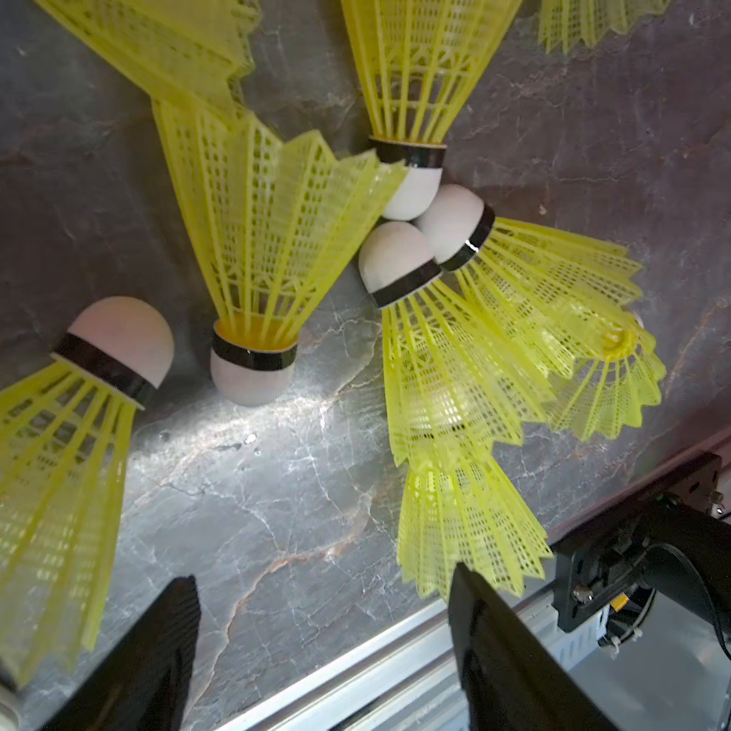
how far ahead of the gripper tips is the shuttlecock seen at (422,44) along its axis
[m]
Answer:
About 0.077 m
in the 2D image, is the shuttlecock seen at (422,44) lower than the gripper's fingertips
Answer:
No
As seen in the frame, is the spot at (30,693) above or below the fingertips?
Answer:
Below
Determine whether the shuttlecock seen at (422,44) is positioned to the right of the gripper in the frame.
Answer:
Yes
